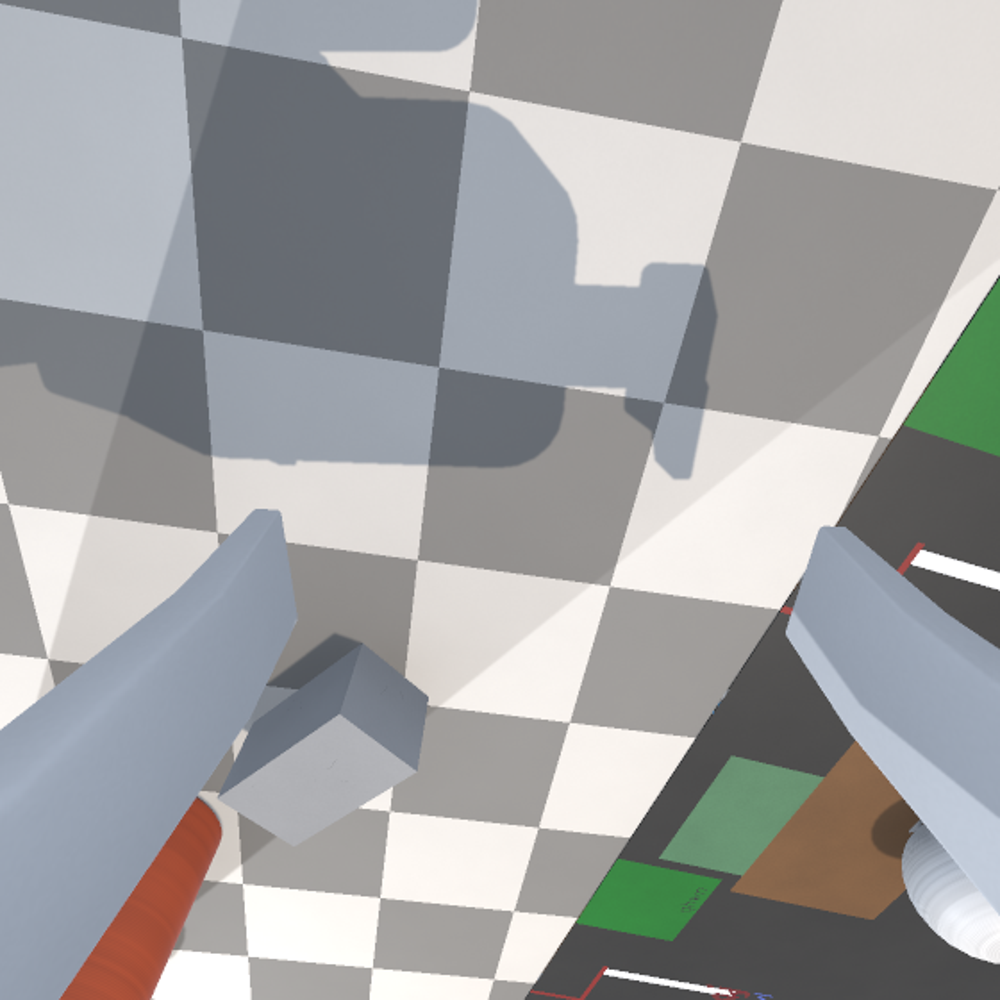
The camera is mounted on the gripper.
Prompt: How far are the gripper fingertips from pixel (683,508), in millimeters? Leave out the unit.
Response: 64

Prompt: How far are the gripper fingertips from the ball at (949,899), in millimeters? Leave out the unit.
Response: 187

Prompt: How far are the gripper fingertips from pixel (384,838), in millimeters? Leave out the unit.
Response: 167

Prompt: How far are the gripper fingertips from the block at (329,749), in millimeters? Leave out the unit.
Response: 92

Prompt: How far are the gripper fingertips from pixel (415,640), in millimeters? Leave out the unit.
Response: 83

